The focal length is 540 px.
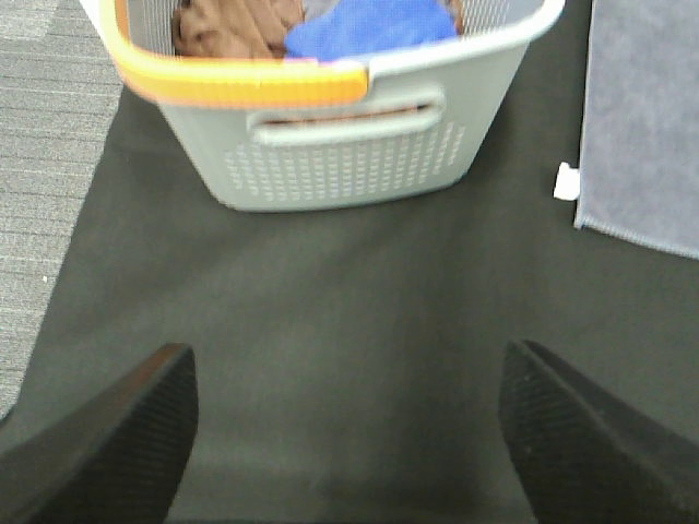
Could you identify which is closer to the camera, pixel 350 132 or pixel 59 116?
pixel 350 132

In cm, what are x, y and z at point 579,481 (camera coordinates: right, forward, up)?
(3.7, 8.7, -3.9)

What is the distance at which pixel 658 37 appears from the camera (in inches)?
21.19

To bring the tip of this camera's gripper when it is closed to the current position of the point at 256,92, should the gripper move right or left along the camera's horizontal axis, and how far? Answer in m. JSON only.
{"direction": "left", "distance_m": 0.048}

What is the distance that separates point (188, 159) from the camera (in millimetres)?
483

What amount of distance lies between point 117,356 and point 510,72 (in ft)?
1.13

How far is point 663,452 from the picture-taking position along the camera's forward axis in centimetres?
7.5

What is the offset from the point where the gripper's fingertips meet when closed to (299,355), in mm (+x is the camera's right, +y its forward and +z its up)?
(-36, 290, -58)

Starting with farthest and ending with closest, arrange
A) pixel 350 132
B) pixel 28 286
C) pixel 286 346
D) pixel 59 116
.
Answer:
pixel 59 116 > pixel 28 286 > pixel 286 346 > pixel 350 132

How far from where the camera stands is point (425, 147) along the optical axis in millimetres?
384

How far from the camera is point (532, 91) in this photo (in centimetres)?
51.1

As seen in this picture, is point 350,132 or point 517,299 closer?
point 350,132

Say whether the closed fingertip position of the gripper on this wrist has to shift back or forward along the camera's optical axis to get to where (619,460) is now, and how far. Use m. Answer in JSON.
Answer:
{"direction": "back", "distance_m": 0.046}

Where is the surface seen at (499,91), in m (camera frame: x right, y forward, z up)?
(0.099, 0.351, 0.095)

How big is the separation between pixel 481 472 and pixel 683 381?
16.7 cm

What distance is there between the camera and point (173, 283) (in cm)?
43.5

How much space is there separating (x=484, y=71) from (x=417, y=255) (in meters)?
0.17

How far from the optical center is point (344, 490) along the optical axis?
372mm

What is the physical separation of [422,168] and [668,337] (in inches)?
8.97

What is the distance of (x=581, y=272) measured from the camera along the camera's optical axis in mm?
437

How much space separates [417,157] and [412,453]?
211 mm

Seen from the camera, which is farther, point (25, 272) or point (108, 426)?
point (25, 272)

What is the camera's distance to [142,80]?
287 millimetres

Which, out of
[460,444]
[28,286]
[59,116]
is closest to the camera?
[460,444]

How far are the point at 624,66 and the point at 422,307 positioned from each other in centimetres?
31.8

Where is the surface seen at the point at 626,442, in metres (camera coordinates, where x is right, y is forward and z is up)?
(0.040, 0.077, -0.029)

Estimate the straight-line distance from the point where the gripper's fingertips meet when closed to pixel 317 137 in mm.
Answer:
242
